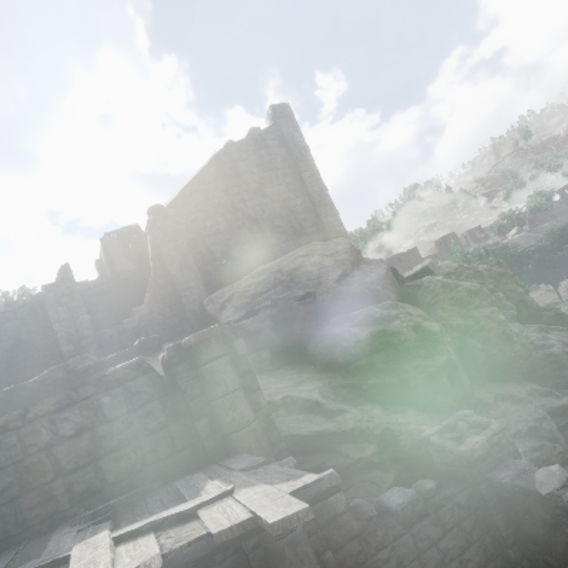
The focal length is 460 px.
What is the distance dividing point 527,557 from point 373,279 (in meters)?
10.6

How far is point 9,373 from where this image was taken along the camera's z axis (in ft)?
73.6

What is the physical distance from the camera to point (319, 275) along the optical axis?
1889 centimetres

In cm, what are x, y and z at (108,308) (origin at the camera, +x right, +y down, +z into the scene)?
(-957, 133, 2513)

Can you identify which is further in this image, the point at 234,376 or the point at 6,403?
the point at 6,403

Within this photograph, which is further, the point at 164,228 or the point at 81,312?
the point at 164,228

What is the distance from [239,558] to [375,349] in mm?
8483

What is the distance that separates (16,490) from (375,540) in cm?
615

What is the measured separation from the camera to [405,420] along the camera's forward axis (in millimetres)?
12990

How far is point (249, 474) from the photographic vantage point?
5.73 meters

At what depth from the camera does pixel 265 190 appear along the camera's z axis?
2574 centimetres

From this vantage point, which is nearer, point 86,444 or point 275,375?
point 86,444

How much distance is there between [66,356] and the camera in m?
18.7

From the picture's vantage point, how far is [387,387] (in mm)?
14329

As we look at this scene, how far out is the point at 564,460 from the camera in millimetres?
14177

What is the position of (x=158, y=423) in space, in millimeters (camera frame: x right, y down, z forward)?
(-2115, 2364, 7755)

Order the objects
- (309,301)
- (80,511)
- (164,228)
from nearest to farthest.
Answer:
(80,511)
(309,301)
(164,228)

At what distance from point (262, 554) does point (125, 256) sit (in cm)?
2575

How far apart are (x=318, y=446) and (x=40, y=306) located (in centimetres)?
1827

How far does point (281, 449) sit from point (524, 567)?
5.64m

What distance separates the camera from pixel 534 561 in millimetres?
8936

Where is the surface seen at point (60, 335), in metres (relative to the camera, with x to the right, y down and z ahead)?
(-9.14, 2.11, 18.85)

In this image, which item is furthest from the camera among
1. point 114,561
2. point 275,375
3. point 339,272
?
point 339,272
